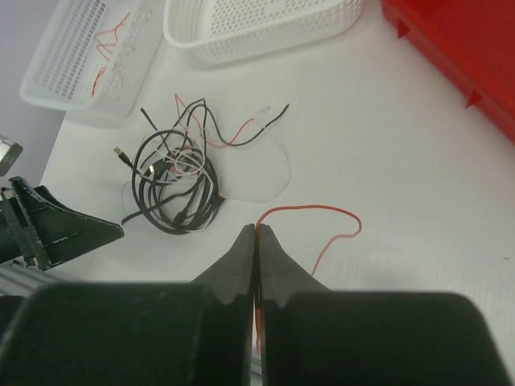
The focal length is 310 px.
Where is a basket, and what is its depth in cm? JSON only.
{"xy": [263, 28], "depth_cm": 46.5}
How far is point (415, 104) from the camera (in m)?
0.424
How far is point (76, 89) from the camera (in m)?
0.742
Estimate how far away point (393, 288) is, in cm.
37.9
